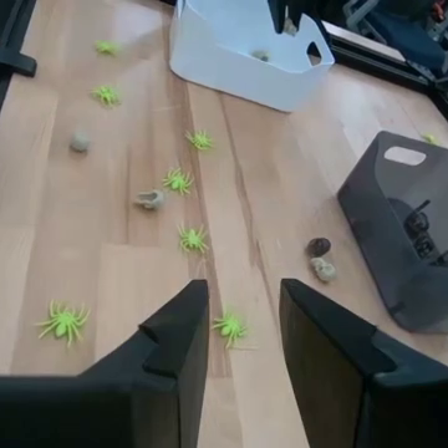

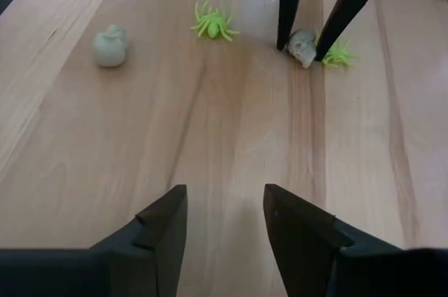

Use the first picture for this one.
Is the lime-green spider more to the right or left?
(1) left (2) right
(1)
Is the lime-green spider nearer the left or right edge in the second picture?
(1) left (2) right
(2)
